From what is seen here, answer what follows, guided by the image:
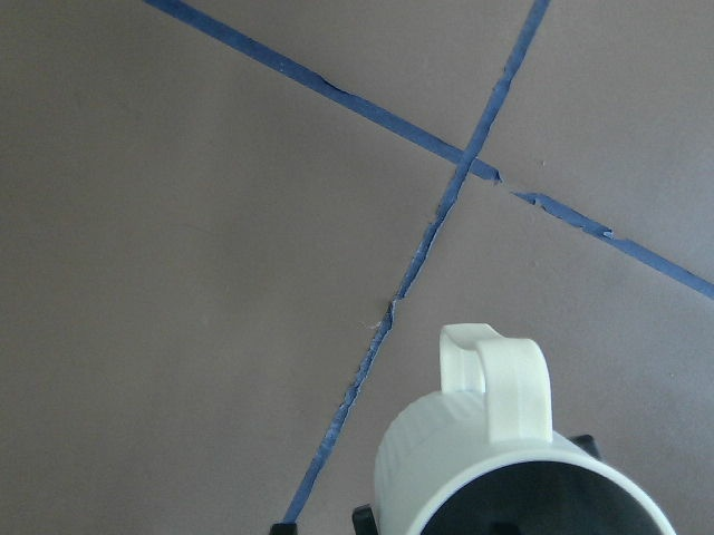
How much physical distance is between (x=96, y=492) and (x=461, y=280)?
28.7 centimetres

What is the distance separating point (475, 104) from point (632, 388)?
0.831 feet

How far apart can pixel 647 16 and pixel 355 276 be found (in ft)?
0.88

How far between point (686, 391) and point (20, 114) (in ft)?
1.68

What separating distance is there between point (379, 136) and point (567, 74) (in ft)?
0.45

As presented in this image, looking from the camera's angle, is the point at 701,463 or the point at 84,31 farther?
the point at 701,463

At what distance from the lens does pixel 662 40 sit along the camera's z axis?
357 mm

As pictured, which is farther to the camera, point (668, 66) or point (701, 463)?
point (701, 463)

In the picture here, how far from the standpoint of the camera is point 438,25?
0.33m

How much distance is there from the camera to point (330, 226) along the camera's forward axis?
34.2cm

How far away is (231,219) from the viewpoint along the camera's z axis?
0.33 m

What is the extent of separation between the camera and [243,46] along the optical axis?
12.29 inches

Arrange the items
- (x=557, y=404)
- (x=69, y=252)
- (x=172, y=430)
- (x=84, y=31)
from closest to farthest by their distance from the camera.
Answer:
(x=84, y=31) < (x=69, y=252) < (x=172, y=430) < (x=557, y=404)

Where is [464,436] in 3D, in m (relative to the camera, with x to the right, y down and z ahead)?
(0.034, 0.052, 0.164)

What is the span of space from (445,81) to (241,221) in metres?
0.16

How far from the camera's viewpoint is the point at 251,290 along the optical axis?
34.1 centimetres

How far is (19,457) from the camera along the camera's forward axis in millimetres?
335

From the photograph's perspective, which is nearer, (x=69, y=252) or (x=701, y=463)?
(x=69, y=252)

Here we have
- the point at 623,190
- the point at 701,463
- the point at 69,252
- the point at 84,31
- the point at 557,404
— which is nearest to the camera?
the point at 84,31

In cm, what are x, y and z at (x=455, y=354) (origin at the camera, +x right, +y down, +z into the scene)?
(3.8, 3.3, 20.2)

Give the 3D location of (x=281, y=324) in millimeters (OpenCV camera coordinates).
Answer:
(-51, 36, 348)

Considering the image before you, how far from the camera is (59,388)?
1.087ft

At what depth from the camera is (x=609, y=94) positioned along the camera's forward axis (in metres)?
0.36
